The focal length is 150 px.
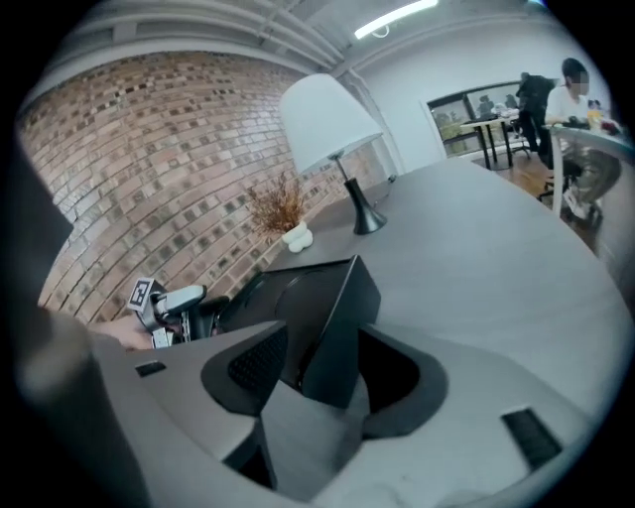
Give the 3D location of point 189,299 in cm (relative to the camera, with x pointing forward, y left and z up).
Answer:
(18.5, 20.1, -7.5)

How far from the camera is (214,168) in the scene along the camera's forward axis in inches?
22.42

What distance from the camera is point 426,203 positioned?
1.057ft

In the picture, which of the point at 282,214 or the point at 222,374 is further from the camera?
the point at 282,214

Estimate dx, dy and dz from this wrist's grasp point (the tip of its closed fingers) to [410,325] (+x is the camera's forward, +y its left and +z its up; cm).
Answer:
(4.0, -11.3, -3.3)

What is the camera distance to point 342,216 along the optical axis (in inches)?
23.30

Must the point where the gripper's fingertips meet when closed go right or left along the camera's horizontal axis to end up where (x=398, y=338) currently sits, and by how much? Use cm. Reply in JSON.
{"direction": "right", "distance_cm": 5.5}

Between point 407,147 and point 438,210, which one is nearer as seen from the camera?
point 438,210

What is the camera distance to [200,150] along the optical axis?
0.517 m

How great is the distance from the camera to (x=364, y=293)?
159 millimetres

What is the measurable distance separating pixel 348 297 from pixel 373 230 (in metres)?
0.270

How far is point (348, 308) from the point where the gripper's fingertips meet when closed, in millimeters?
44

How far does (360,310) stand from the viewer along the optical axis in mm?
148

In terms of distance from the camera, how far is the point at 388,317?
0.172m

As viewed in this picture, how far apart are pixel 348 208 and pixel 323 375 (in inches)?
24.73

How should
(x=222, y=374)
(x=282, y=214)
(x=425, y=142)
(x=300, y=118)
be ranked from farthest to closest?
(x=425, y=142)
(x=282, y=214)
(x=300, y=118)
(x=222, y=374)

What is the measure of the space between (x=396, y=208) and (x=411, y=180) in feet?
0.822

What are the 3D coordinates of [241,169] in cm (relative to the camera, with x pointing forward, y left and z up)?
(67.2, 39.9, 42.8)

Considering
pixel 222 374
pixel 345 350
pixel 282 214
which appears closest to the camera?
pixel 222 374

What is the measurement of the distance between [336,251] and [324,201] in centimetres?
85.7

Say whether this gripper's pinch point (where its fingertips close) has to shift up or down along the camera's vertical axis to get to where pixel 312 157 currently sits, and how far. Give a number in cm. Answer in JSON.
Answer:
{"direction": "up", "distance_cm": 23.1}

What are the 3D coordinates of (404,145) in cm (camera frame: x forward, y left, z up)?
(227.7, -164.6, 203.1)

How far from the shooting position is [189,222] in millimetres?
484

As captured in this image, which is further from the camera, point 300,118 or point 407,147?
point 407,147

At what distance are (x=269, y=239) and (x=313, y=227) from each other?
0.240m

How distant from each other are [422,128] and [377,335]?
11.311 ft

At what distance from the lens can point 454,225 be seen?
21.5cm
